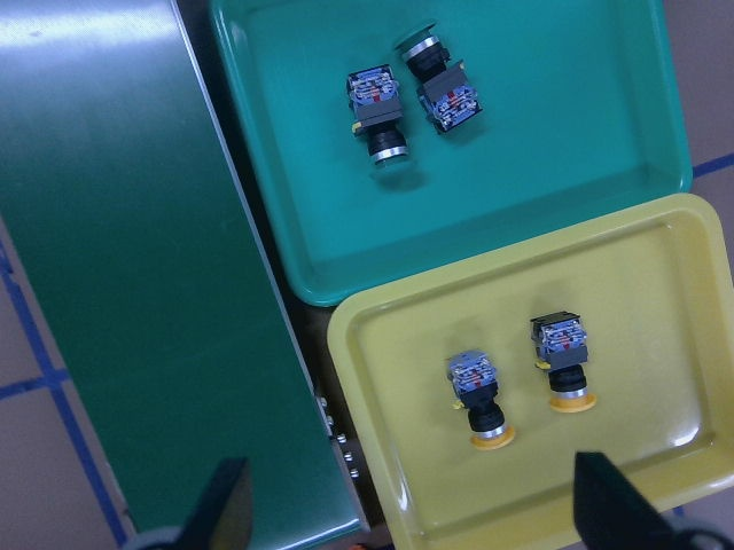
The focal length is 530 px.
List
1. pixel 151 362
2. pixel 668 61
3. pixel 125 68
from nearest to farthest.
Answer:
pixel 125 68 < pixel 151 362 < pixel 668 61

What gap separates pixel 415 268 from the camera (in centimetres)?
42.3

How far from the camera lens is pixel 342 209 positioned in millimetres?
431

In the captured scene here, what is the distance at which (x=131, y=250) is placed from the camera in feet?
1.16

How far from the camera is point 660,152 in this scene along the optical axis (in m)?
0.44

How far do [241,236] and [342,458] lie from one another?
17.5 centimetres

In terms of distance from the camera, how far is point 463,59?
42.5 cm

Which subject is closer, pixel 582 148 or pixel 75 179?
pixel 75 179

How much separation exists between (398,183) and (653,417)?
31.3cm

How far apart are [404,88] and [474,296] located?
180 mm

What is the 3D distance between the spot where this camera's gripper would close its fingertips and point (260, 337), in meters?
0.23

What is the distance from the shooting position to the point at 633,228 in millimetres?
442

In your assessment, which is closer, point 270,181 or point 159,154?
point 159,154

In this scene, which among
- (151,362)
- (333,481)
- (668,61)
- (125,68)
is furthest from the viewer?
(668,61)

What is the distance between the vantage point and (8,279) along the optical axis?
414 millimetres

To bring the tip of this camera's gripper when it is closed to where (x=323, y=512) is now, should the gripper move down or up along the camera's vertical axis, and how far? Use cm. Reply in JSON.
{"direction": "down", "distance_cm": 11.8}

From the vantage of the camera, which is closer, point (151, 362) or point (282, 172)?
point (151, 362)

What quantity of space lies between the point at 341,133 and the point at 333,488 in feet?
0.89

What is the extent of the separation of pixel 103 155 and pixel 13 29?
0.09 m

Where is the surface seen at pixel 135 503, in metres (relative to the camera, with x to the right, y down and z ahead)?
(-0.168, 0.165, 0.374)

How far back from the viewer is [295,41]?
41.0cm

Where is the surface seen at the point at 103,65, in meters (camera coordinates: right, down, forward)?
(-0.173, -0.132, 0.338)

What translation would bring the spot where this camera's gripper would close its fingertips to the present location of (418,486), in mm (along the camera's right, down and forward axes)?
(28, 130, 309)

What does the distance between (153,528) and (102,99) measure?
0.979 ft

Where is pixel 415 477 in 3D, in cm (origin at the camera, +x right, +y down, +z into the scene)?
(3.7, 18.1, 46.7)

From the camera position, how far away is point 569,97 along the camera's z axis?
43.6cm

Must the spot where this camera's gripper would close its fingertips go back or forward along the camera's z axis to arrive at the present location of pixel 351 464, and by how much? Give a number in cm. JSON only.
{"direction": "forward", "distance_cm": 23.3}
